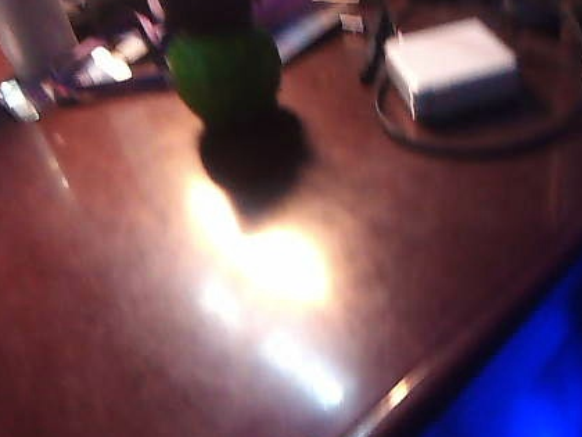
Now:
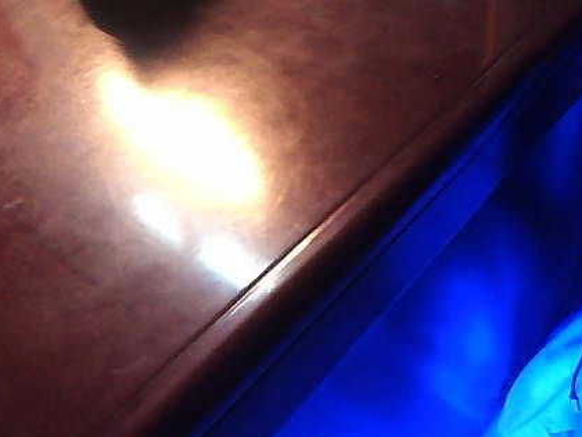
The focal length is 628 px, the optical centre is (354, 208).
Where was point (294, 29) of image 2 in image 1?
[381, 192]
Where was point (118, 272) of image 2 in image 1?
[235, 419]
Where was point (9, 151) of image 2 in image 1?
[144, 300]
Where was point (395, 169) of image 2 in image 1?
[471, 333]
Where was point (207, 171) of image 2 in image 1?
[308, 326]
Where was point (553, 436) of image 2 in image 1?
out of view
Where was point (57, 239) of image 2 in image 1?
[184, 384]
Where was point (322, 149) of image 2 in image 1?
[406, 309]
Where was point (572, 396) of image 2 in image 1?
out of view
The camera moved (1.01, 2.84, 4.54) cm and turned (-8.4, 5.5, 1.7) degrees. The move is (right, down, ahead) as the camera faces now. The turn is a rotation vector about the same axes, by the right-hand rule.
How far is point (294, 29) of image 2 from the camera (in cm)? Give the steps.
Same point in image 1: (381, 192)
Lens distortion: small
Without the rotation = (381, 192) rotated by (8.4, -5.5, -1.7) degrees = (319, 99)
Parallax in y = 99 - 29 = 70 px
Pixels from centre = 99 - 208 = -109 px
Depth = (focal length * move down - pixels from centre * move ahead) / parallax = (628 * 2.84 - (-109) * 4.54) / 70 = (1783.52 - (-494.86)) / 70 = 2278.38 / 70 = 32.5 cm
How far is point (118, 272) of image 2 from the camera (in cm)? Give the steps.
Same point in image 1: (235, 419)
Lens distortion: small
Without the rotation = (235, 419) rotated by (8.4, -5.5, -1.7) degrees = (182, 328)
Parallax in x = 182 - 118 = 64 px
Pixels from centre = 182 - 354 = -172 px
Depth = (focal length * move right - pixels from centre * move ahead) / parallax = (628 * 1.01 - (-172) * 4.54) / 64 = (634.28 - (-780.88)) / 64 = 1415.16 / 64 = 22.1 cm
